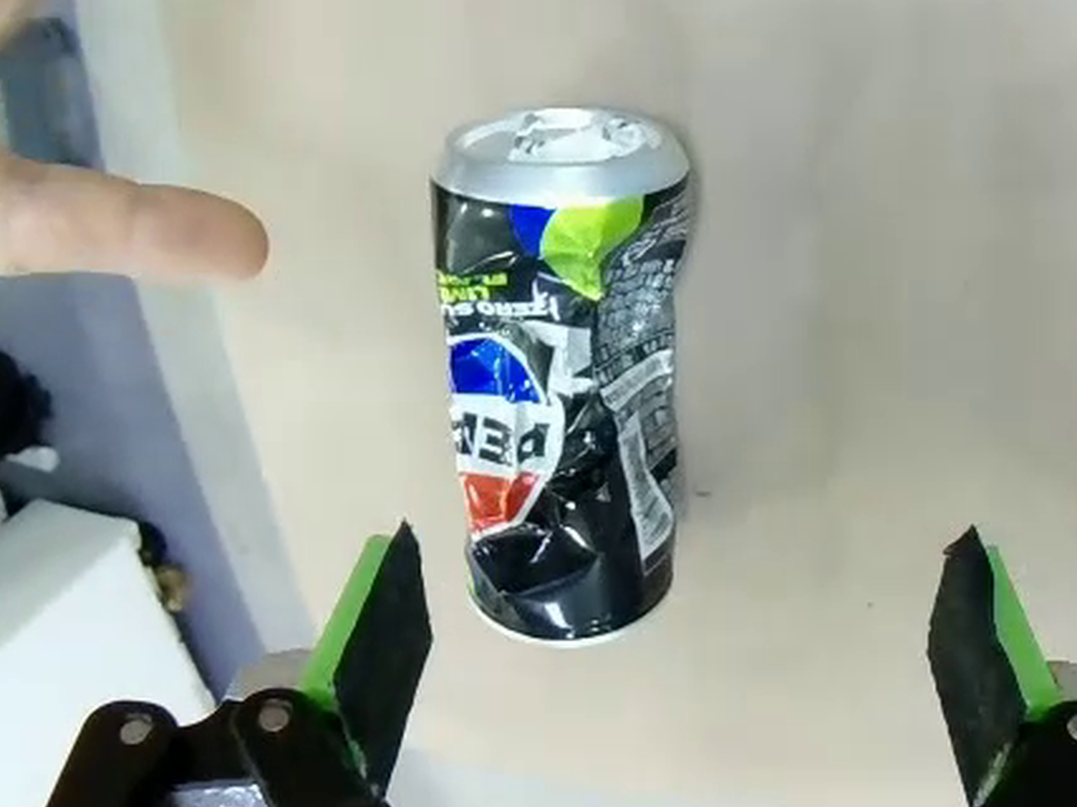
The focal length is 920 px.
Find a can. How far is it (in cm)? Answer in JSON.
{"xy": [558, 374], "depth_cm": 18.0}
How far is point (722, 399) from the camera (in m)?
0.221
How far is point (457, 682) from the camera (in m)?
0.294
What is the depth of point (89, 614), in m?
1.596
